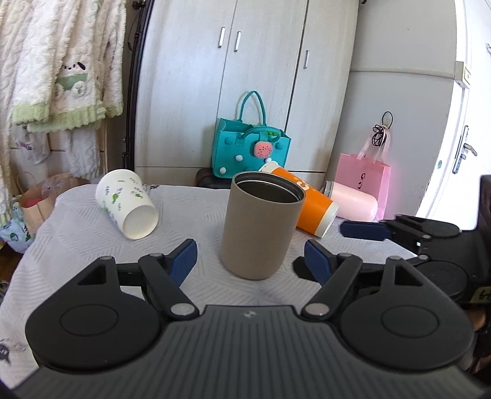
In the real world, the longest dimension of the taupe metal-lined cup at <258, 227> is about 4.7 inches.
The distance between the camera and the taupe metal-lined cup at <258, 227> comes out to 8.2 inches.
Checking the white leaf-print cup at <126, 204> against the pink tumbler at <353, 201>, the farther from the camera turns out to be the pink tumbler.
